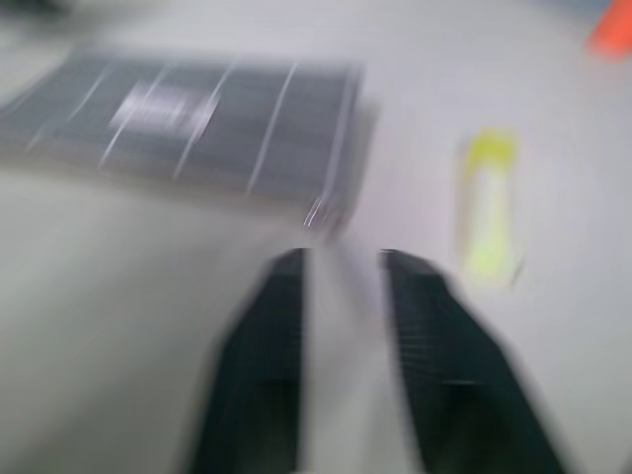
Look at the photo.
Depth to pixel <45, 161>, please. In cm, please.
22.2cm
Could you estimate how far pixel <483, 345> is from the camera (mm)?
66mm
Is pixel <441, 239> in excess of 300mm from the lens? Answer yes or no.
no
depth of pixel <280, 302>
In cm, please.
7.4cm
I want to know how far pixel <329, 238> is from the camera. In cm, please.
19.6cm
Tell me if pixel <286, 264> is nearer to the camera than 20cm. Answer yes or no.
yes
